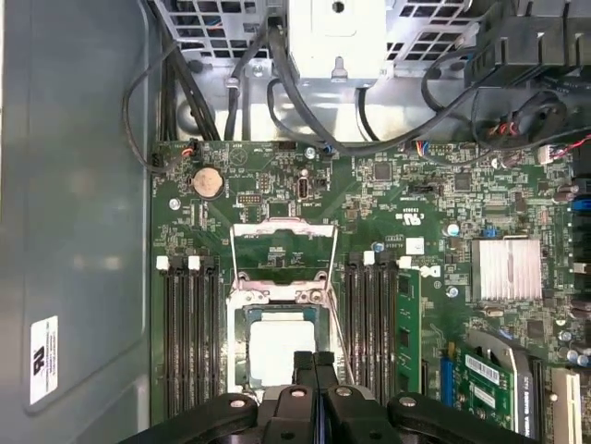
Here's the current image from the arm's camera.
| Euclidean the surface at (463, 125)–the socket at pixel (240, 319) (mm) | 217 |
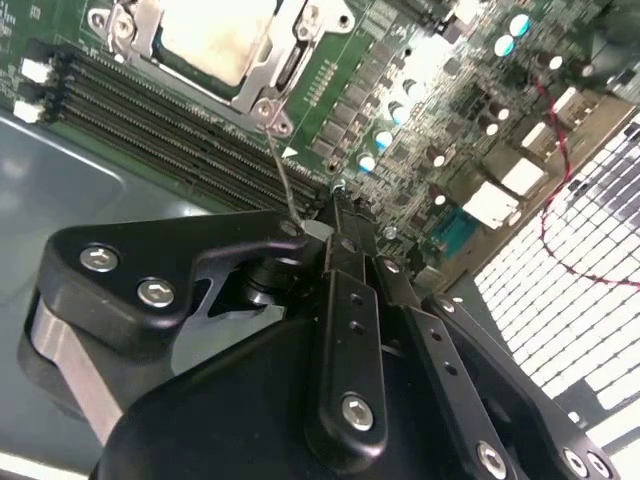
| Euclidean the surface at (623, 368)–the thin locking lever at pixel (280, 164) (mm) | 163 |
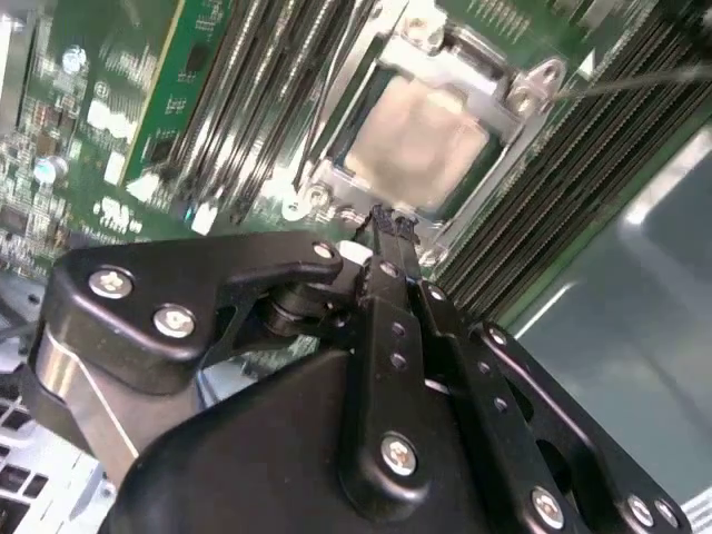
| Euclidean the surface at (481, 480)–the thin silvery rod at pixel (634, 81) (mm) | 155 |
